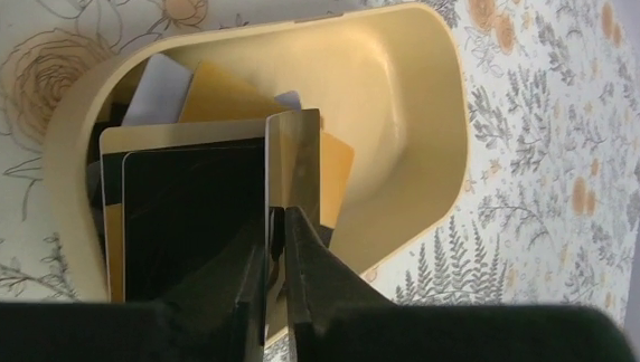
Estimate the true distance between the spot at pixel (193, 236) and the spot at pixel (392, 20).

14.4 centimetres

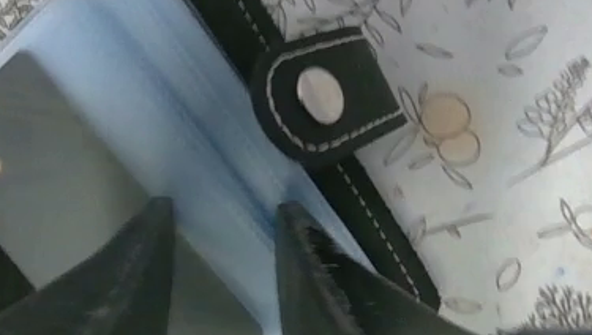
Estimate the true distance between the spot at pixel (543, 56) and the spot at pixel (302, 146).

6.1 centimetres

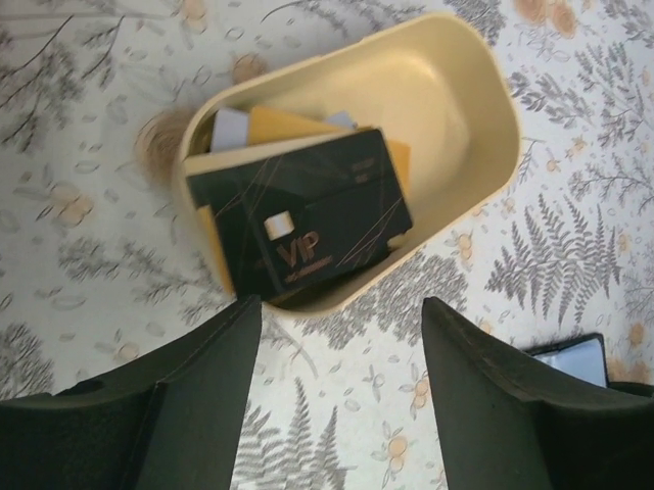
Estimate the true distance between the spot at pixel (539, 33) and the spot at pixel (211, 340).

34.5 centimetres

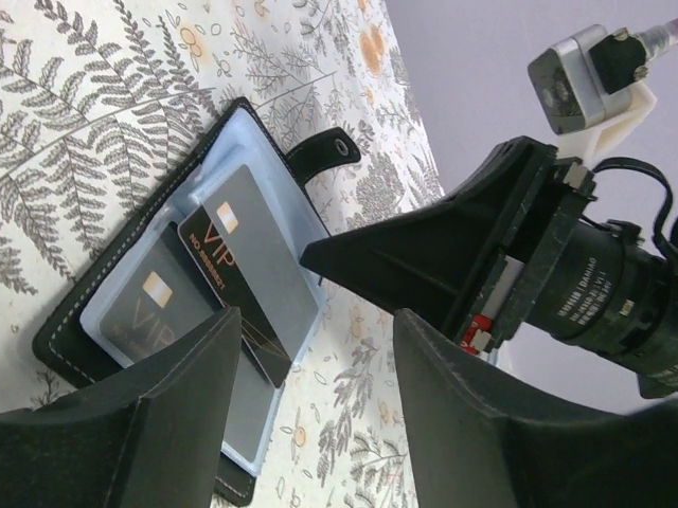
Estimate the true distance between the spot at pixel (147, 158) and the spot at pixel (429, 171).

39.7 centimetres

